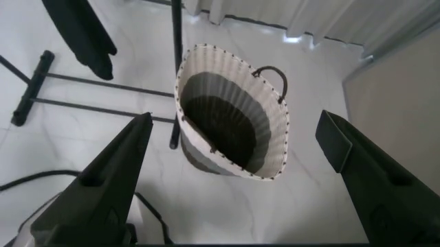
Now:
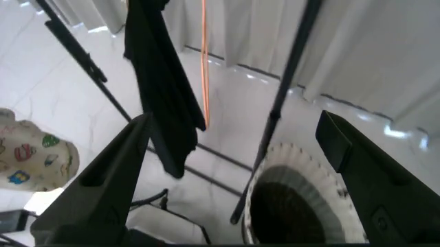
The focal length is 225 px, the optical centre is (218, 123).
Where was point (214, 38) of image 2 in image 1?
out of view
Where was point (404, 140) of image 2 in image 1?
[297, 44]
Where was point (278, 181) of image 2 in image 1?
[204, 93]
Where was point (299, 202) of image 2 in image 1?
[226, 107]
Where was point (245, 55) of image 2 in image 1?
out of view
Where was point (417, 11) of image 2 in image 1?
out of view
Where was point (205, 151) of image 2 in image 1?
[126, 91]
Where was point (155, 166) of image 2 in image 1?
[73, 119]
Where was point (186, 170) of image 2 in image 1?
[112, 113]
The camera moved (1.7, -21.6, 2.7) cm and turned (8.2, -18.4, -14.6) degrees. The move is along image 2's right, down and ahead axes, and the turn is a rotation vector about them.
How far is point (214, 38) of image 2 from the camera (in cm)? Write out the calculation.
In image 1: out of view, so can't triangulate
Depth ≈ 142.5 cm
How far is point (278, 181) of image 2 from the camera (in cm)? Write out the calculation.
In image 1: (204, 93)
Lens distortion: small
With the camera's turn undone = (204, 93) rotated by (-8.2, 18.4, 14.6) degrees = (281, 132)
Shift in y = 132 - 181 = -49 px
Pixels from centre = 132 - 123 = 9 px
Depth = (focal length · move down - pixels from centre · move ahead) / shift = (225 · (-21.6) - 9 · 2.7) / (-49) = (-4860 - 24.3) / (-49) = -4884.3 / (-49) = 99.7 cm
